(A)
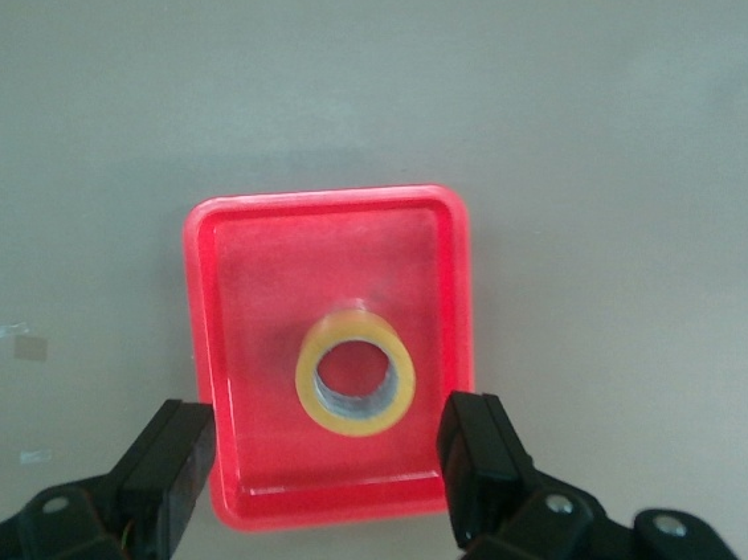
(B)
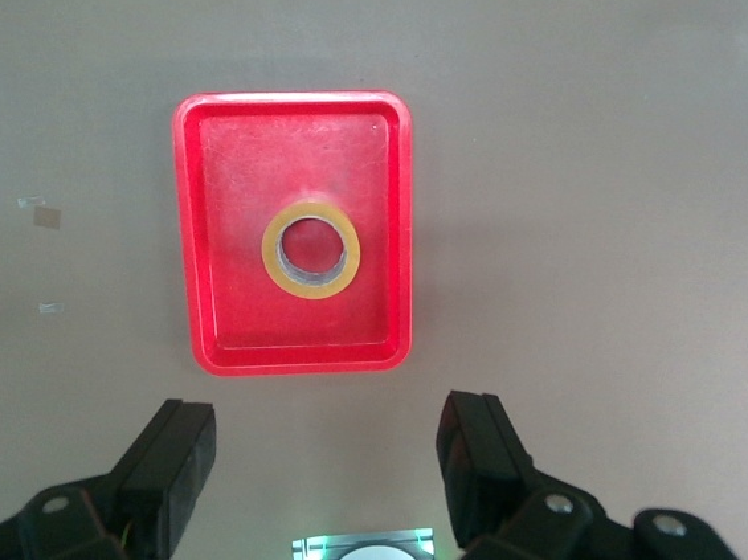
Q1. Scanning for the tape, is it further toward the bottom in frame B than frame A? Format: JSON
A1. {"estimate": "no"}

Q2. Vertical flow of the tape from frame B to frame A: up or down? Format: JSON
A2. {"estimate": "down"}

